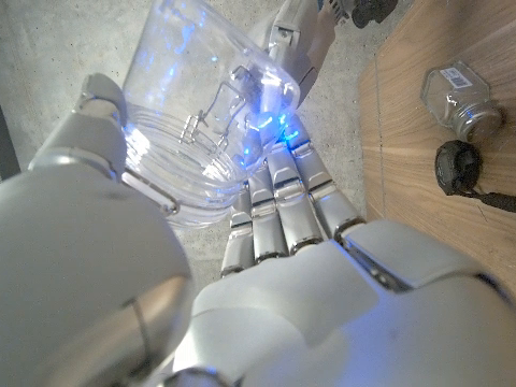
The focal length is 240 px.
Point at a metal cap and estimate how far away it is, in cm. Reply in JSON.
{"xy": [476, 118], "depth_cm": 23.0}
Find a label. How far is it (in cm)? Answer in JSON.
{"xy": [450, 73], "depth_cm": 26.6}
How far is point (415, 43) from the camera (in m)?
0.391
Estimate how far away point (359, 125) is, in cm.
83.9
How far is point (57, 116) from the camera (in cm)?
101.1
